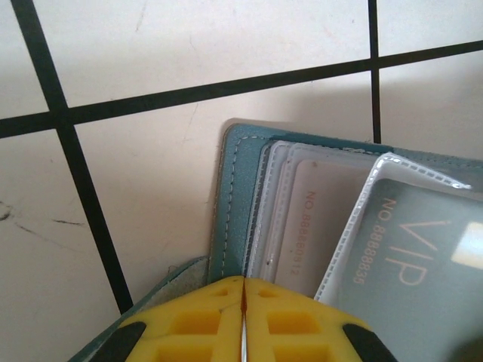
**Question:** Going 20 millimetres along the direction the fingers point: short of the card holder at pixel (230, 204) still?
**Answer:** No

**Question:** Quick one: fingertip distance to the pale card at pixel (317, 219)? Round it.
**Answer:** About 3 centimetres straight-line.

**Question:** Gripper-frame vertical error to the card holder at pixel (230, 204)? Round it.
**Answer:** Go 3 centimetres up.

